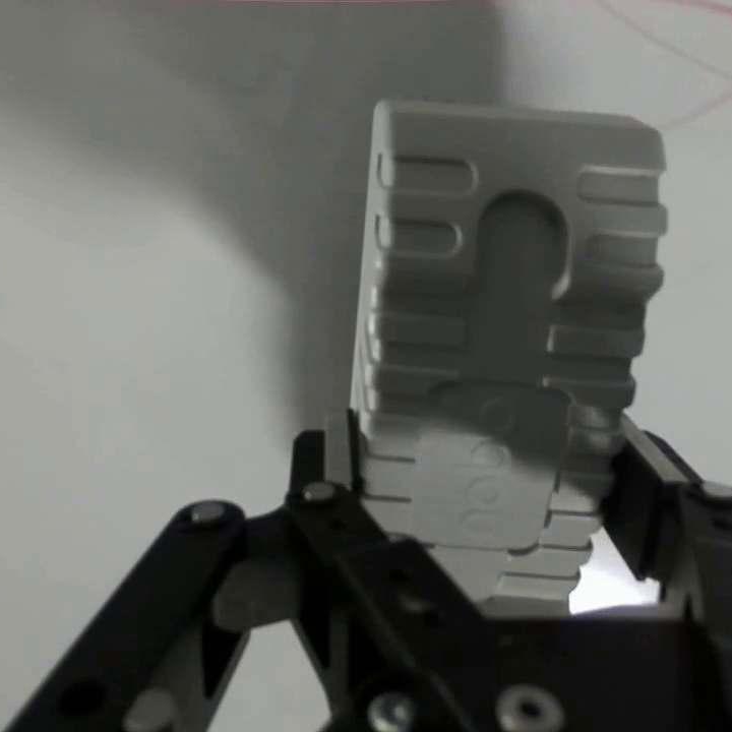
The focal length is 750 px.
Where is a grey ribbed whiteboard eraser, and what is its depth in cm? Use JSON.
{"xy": [513, 230], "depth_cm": 13.7}
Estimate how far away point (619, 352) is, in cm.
14.4
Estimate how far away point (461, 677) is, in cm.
7.8
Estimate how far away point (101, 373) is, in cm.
26.5
